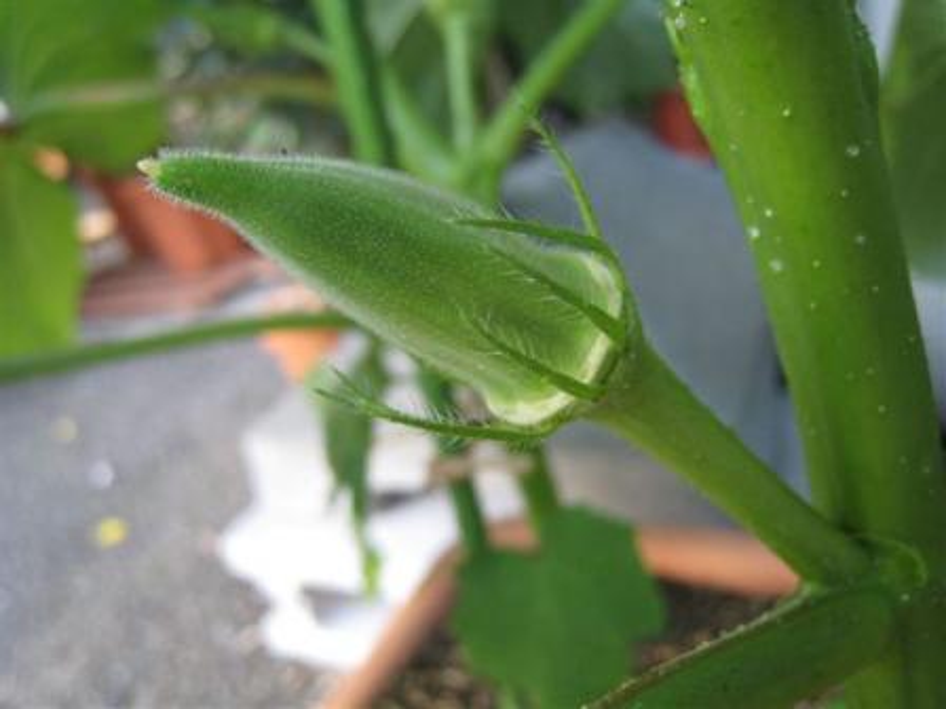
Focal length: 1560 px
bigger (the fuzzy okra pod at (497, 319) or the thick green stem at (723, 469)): the fuzzy okra pod
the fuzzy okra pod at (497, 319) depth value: 15.1 cm
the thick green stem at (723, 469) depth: 15.5 cm
